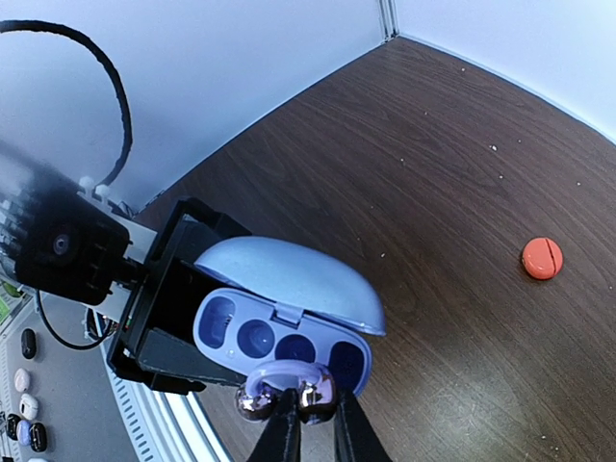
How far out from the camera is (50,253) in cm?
8.5

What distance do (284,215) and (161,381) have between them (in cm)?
32.8

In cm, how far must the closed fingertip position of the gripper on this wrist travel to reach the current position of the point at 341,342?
2.1

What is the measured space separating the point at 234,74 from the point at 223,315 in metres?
0.554

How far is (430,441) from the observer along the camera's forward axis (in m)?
0.261

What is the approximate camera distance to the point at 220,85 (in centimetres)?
55.0

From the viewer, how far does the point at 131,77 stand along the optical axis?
0.438 metres

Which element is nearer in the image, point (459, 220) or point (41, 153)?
point (459, 220)

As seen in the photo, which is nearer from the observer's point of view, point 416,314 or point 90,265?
point 90,265

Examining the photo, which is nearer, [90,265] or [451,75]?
[90,265]

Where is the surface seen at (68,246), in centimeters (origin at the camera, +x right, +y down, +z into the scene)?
(-8.5, 0.6, 9.2)

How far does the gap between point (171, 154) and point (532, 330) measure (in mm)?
630

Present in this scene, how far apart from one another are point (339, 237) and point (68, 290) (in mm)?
341

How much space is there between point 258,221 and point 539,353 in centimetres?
39.6

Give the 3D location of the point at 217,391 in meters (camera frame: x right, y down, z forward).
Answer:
(-0.114, 0.193, 0.345)

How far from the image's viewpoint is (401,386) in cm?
29.9

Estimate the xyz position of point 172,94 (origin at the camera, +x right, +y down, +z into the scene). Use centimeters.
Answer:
(-24.5, -23.5, 50.3)

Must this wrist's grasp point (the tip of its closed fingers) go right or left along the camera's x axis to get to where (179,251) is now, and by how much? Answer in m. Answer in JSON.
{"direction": "left", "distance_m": 0.065}

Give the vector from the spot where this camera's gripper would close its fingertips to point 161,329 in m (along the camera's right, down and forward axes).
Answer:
(-0.072, -0.008, 0.044)

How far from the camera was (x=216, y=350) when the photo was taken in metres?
0.104

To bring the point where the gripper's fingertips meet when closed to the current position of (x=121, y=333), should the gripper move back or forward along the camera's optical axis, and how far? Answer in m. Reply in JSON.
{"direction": "forward", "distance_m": 0.044}

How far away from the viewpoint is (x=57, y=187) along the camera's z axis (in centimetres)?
8.3

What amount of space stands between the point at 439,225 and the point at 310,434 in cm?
28.4

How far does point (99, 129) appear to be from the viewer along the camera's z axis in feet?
1.482

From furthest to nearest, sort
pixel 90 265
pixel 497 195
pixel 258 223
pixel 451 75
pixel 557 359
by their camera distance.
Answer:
pixel 451 75 → pixel 258 223 → pixel 497 195 → pixel 557 359 → pixel 90 265

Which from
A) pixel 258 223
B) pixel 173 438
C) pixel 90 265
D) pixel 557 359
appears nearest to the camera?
pixel 90 265

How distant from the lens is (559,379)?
24.8cm
